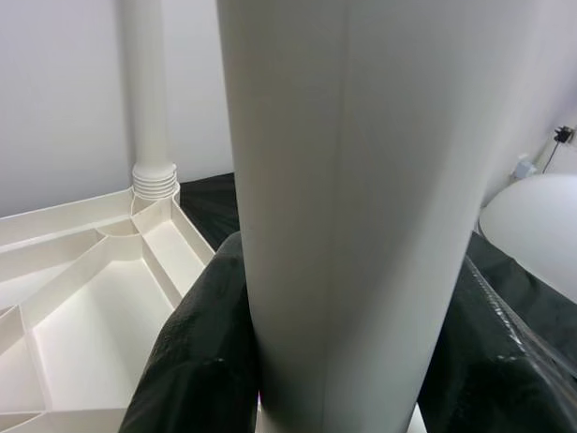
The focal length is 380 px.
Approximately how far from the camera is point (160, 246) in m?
0.438

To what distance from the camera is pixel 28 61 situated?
369 millimetres

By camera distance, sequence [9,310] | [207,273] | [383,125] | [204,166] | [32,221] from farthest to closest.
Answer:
1. [204,166]
2. [32,221]
3. [9,310]
4. [207,273]
5. [383,125]

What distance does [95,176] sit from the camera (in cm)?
46.3

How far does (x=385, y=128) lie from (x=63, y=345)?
362 millimetres

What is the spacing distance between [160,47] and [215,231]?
0.218 m

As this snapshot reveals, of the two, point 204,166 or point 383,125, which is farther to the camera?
point 204,166

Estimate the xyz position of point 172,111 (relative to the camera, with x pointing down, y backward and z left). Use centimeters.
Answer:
(-13.0, -47.6, 14.4)

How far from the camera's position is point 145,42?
41.0 cm

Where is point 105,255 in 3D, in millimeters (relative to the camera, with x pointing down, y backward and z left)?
(41, -402, 192)

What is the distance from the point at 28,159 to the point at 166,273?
0.197 m

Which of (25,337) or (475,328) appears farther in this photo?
(25,337)

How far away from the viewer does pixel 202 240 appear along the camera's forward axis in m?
0.432

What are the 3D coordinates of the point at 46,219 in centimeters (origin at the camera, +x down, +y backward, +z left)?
(0.3, -40.0, 25.3)

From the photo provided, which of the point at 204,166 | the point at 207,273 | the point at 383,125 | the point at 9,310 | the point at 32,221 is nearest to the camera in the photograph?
the point at 383,125

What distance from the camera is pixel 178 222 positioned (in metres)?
0.465

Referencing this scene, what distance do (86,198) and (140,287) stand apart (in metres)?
0.159

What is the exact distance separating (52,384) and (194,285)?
0.311 m

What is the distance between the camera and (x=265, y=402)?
0.070 meters

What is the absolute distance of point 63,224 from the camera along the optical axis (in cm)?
41.1

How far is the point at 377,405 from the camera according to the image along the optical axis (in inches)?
2.37

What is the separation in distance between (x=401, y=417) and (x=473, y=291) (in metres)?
0.025

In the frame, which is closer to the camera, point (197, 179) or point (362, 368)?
point (362, 368)
